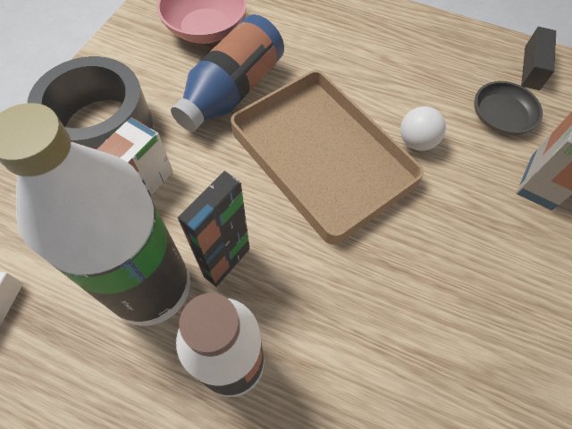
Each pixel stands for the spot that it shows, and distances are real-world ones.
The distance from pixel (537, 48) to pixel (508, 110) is 3 inches.
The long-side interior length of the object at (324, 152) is 6 inches.
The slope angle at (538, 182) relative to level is 90 degrees.
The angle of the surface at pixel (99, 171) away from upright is 27 degrees.
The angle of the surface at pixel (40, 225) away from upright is 27 degrees.
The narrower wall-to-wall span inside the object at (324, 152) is 4 inches.
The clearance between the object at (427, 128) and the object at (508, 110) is 2 inches.
